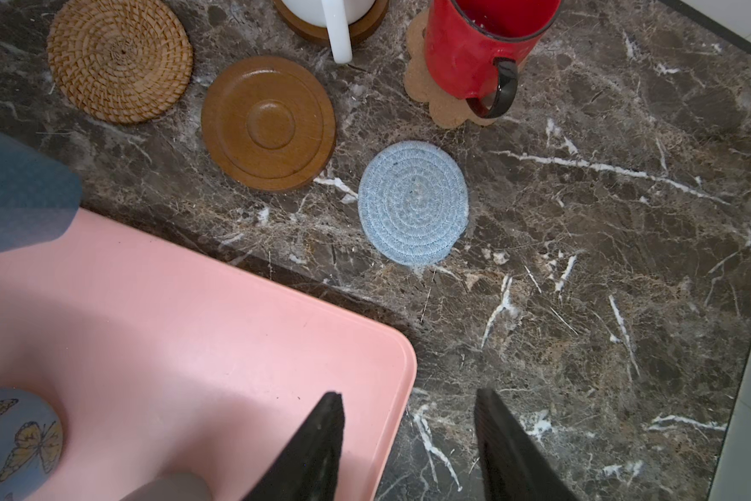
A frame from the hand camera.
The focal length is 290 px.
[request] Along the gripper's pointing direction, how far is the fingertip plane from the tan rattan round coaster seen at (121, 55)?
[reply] 22.0 cm.
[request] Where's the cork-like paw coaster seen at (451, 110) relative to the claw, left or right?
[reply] Right.
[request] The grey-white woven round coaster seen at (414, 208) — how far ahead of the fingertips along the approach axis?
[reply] 18.9 cm.
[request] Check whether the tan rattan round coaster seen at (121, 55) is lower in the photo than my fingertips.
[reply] No.
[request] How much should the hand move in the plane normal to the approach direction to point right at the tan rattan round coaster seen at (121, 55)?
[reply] Left by 23.7 cm and up by 11.1 cm.
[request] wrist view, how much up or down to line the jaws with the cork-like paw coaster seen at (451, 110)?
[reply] Up by 7.0 cm.
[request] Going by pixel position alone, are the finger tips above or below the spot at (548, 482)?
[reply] Above.
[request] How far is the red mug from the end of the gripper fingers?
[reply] 20.9 cm.
